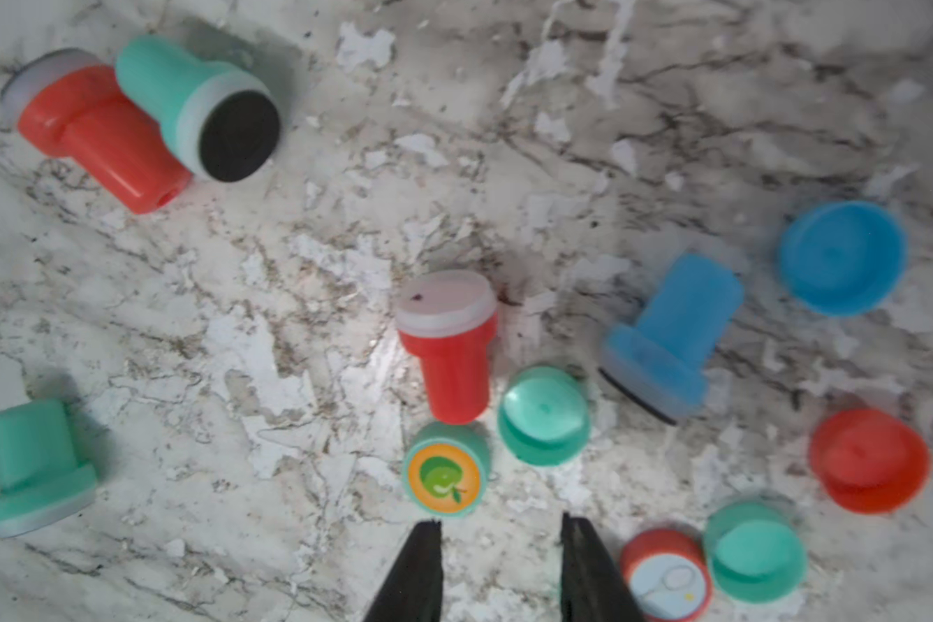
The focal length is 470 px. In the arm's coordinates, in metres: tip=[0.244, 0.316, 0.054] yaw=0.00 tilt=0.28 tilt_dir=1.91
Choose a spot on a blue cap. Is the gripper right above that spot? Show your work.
Blue cap: at (842, 249)
Spot straight below the gripper: (506, 440)
Gap right in the image ≈ 0.084 m
Gap up in the image ≈ 0.054 m
Image right, in the arm's axes = (cos(yaw), sin(yaw)) = (cos(0.00), sin(0.00)) = (1.000, 0.000)
Image up, in the arm's axes = (-sin(yaw), cos(yaw)) = (0.000, 1.000)
Move = gap right · image right + gap up · image up = 0.084 · (1.000, 0.000) + 0.054 · (0.000, 1.000) = (0.084, 0.054) m
New position = tip + move = (0.244, 0.316) + (0.084, 0.054) = (0.328, 0.370) m
Length of the move = √(0.084² + 0.054²) = 0.100 m
Lined up (within 0.02 m)? 0.100 ≥ 0.02, so no
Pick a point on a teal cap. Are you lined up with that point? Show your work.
Teal cap: at (753, 546)
Spot straight below the gripper: (506, 440)
Gap right in the image ≈ 0.073 m
Gap up in the image ≈ -0.028 m
Image right, in the arm's axes = (cos(yaw), sin(yaw)) = (cos(0.00), sin(0.00)) = (1.000, 0.000)
Image up, in the arm's axes = (-sin(yaw), cos(yaw)) = (0.000, 1.000)
Move = gap right · image right + gap up · image up = 0.073 · (1.000, 0.000) + (-0.028) · (0.000, 1.000) = (0.073, -0.028) m
New position = tip + move = (0.244, 0.316) + (0.073, -0.028) = (0.317, 0.288) m
Length of the move = √(0.073² + (-0.028)²) = 0.078 m
Lined up (within 0.02 m)? 0.078 ≥ 0.02, so no
